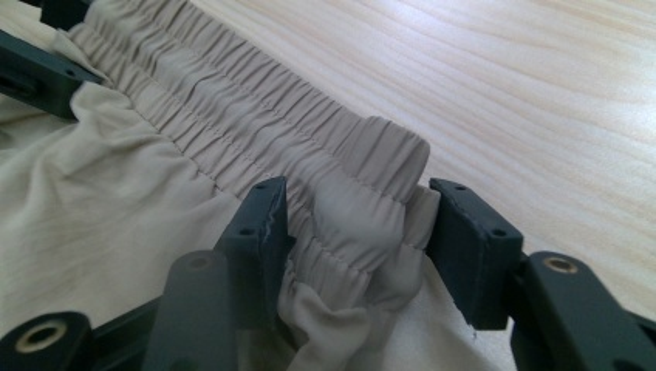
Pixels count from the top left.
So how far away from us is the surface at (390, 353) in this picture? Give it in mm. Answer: Approximately 86 millimetres
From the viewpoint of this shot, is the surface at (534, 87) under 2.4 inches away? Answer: No
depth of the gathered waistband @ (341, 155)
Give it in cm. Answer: Approximately 10.5 centimetres
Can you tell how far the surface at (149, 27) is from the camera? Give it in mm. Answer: Approximately 163 millimetres
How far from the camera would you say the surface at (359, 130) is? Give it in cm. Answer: Approximately 9.6 centimetres
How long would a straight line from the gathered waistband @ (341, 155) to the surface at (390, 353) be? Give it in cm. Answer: Approximately 5.7 centimetres
